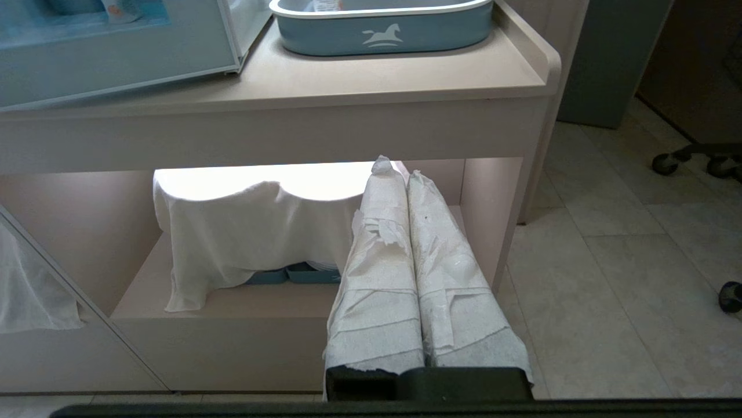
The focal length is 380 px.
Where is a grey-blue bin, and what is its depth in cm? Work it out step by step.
Location: (377, 26)
Opposite edges: (279, 27), (491, 27)
Apparent span = 491 - 279 = 212 px
Actual span ≈ 31.4 cm
Depth = focal length · actual span / apparent span = 380 · 31.4 / 212 = 56.3 cm
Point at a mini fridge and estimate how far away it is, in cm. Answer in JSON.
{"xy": [86, 48], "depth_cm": 44.3}
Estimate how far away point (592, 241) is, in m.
1.408
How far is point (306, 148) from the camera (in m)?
0.515
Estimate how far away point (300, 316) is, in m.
0.800
